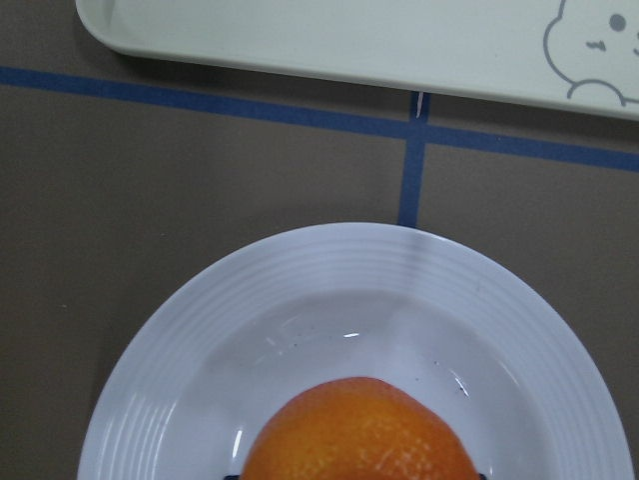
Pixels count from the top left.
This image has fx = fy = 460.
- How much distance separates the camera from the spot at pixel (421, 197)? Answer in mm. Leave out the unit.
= 237
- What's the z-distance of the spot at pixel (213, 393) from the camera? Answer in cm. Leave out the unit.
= 20.0
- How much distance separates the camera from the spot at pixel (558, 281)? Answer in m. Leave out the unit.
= 0.231
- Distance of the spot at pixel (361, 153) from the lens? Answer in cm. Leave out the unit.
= 24.0
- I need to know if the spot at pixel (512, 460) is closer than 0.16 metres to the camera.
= no
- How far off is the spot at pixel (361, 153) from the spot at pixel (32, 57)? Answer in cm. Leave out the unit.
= 18.3
